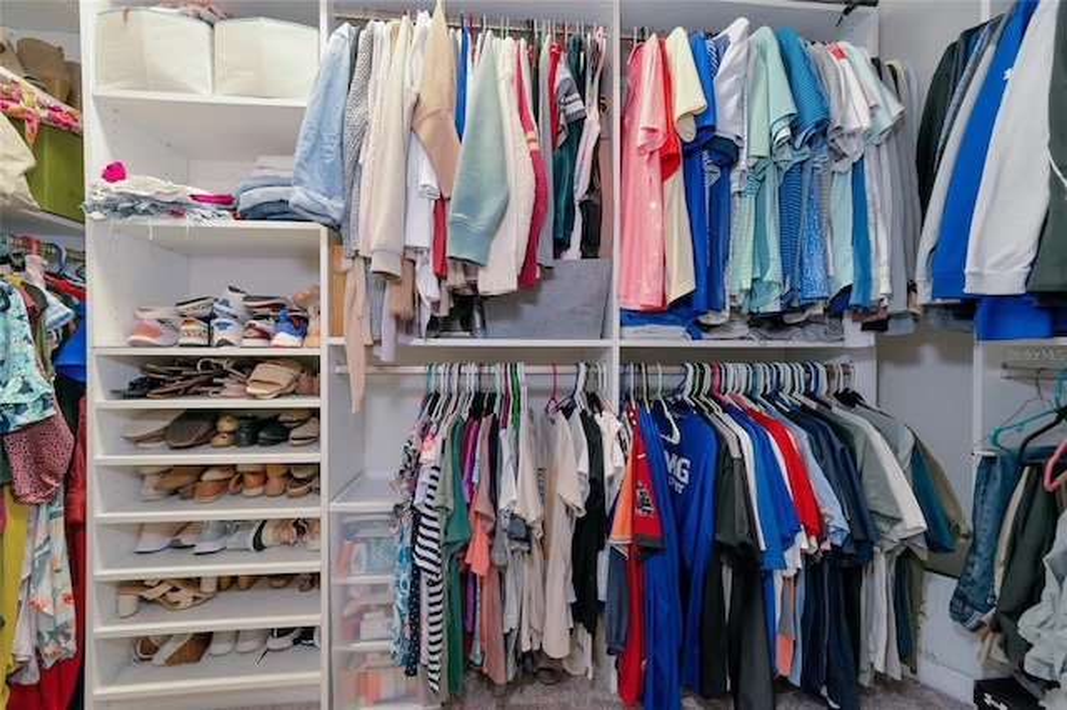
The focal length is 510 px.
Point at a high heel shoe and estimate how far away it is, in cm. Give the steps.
Position in the image: (160, 595)
Endpoints: (119, 597), (214, 592)
Apparent span = sqrt((214 - 119)^2 + (597 - 592)^2) = 95 px
Real span: about 26.4 cm
Depth = focal length * real span / apparent span = 510 * 26.4 / 95 = 141.7 cm
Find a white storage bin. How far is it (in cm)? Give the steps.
Position in the image: (154, 52)
Endpoints: (97, 42), (210, 60)
Apparent span = sqrt((210 - 97)^2 + (60 - 42)^2) = 114 px
Real span: about 29.6 cm
Depth = focal length * real span / apparent span = 510 * 29.6 / 114 = 132.4 cm
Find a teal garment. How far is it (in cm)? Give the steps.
Position in the image: (772, 174)
Endpoints: (766, 310), (776, 37)
Apparent span = sqrt((776 - 766)^2 + (310 - 37)^2) = 273 px
Real span: about 70.9 cm
Depth = focal length * real span / apparent span = 510 * 70.9 / 273 = 132.5 cm
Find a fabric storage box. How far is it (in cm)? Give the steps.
Position in the image: (556, 304)
Endpoints: (485, 329), (611, 282)
Apparent span = sqrt((611 - 485)^2 + (329 - 282)^2) = 134 px
Real span: about 37.3 cm
Depth = focal length * real span / apparent span = 510 * 37.3 / 134 = 142.0 cm
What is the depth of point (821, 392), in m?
1.539
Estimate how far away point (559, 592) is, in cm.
130.8
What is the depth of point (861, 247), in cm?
133.1
